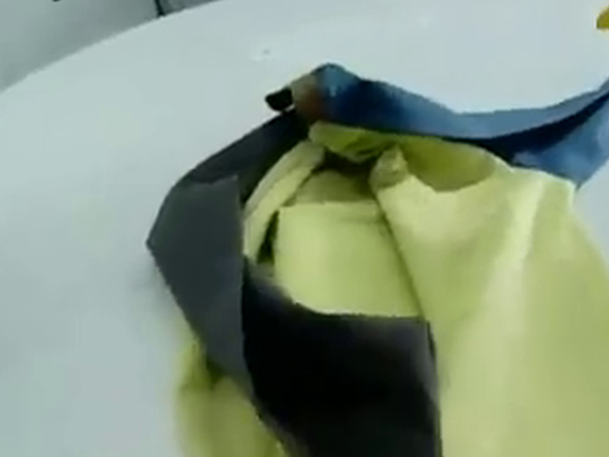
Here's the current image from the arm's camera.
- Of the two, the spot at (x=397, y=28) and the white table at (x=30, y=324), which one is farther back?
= spot at (x=397, y=28)
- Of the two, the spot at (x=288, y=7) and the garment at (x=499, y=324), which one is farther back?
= spot at (x=288, y=7)
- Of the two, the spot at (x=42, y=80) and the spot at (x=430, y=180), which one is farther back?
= spot at (x=42, y=80)
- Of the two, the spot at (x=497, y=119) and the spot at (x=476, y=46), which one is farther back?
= spot at (x=476, y=46)
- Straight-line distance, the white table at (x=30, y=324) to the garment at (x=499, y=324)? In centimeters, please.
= 25.8
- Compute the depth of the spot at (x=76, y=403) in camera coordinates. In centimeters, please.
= 18.1
